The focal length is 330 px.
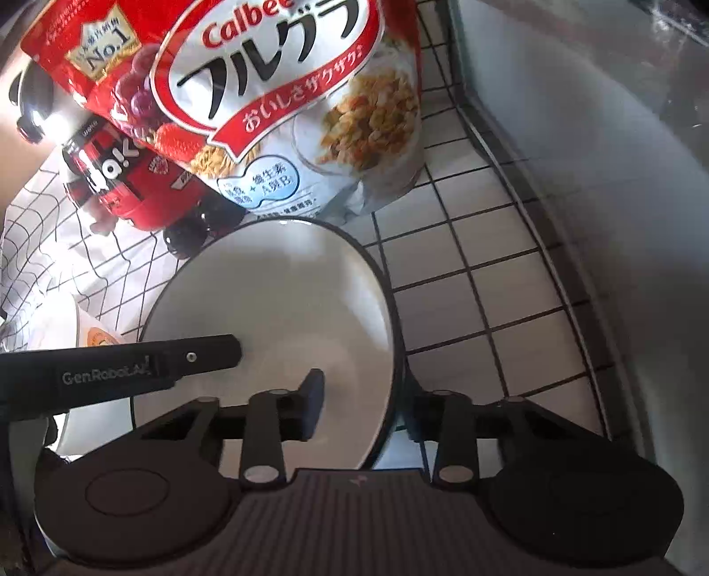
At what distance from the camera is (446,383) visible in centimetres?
16.3

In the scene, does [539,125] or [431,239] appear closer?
[539,125]

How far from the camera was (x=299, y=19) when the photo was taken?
0.421 ft

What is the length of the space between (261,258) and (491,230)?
13.7 centimetres

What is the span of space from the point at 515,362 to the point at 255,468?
0.141 metres

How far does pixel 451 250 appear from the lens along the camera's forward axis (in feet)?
0.636

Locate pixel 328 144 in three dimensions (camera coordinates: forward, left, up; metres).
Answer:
(0.171, 0.017, 0.088)

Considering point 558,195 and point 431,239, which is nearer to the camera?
point 558,195

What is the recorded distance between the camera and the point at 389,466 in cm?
15.2

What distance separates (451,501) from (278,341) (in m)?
0.121

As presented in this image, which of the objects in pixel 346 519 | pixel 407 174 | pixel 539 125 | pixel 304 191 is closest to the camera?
pixel 346 519

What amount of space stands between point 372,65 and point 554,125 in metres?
0.102

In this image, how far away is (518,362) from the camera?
0.507 feet

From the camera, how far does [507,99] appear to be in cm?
14.6

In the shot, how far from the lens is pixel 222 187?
19.1 cm

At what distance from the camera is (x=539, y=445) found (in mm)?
61

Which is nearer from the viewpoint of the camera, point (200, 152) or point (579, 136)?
point (579, 136)

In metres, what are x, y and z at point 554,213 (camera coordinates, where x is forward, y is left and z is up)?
(0.139, -0.096, 0.043)

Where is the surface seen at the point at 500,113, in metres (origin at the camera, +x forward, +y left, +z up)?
(0.165, -0.086, 0.114)

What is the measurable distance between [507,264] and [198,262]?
0.166 m

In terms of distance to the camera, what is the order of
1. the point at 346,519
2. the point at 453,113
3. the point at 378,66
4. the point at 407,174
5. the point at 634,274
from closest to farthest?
the point at 346,519
the point at 634,274
the point at 378,66
the point at 407,174
the point at 453,113

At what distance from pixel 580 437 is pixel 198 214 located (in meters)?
0.296

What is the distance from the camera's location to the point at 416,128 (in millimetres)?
198
